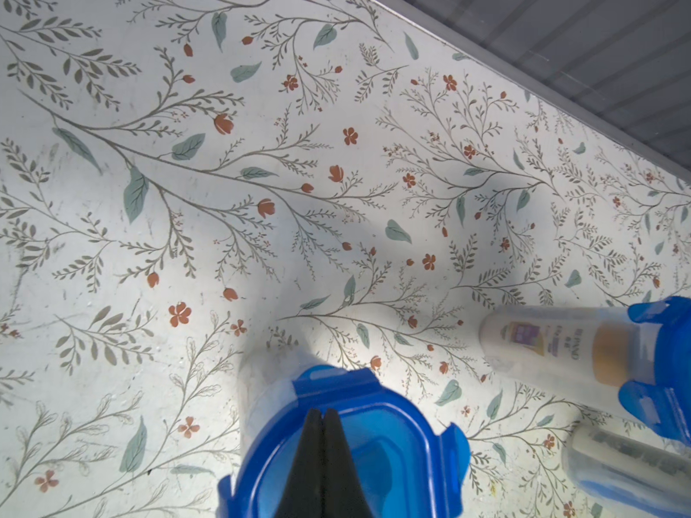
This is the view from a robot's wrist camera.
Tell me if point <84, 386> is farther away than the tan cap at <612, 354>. no
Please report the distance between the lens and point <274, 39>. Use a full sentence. From the lens, point <274, 39> is about 25.9 cm away.
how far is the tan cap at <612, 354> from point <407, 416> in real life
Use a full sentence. The actual distance between point <407, 416> and the tan cap at <612, 354> is close to 19.5 cm.
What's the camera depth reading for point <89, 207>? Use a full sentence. In camera coordinates, point <89, 207> has a depth of 19.2 cm.
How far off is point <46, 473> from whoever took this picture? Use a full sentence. The range from the camera to point <46, 473> is 17.1 cm.
